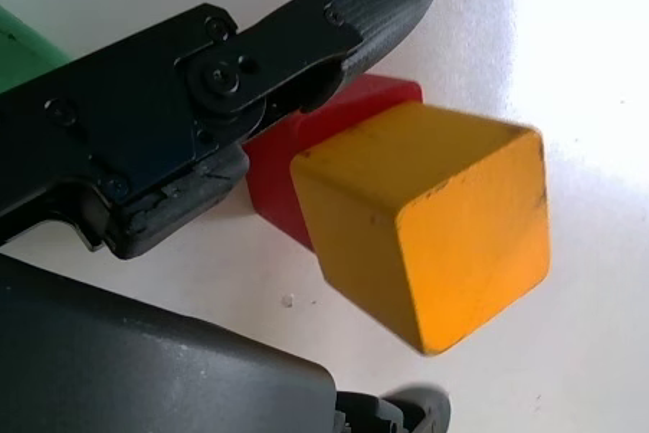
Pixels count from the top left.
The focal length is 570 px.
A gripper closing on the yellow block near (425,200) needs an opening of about 68 mm.
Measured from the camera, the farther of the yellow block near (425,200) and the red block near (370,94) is the red block.
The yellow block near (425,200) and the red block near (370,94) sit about 54 mm from each other.
